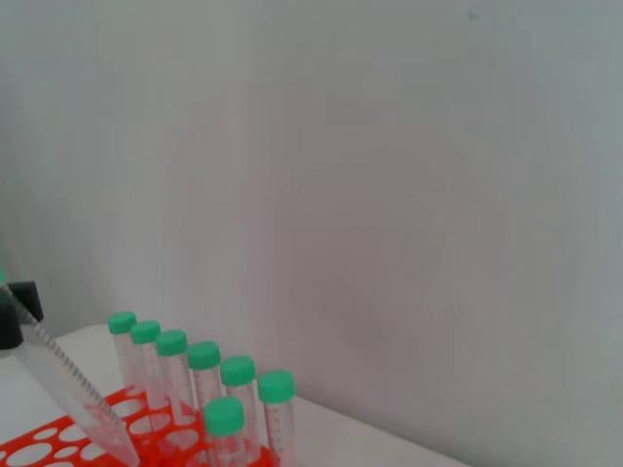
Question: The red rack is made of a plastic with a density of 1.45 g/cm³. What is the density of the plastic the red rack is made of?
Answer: The plastic has a density of 1.45 g/cm³.

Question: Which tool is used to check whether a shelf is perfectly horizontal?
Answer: A spirit level

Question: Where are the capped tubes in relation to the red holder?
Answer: The capped tubes are standing in the red holder.

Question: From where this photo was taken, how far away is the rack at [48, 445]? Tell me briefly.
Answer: Somewhere near 45.0 cm.

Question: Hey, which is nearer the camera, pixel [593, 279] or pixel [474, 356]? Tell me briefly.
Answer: The closer one is pixel [593, 279].

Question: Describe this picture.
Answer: A close view from a gripper shows capped plastic tubes and a red holder on a white surface, with a blank wall behind them.

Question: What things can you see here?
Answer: There are clear tubes with green caps, a red rack with round holes, part of a gripper, a white surface and a plain pale wall.

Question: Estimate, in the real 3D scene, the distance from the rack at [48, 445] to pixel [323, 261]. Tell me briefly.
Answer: approx 25.8 cm

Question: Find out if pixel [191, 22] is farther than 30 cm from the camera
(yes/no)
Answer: Yes

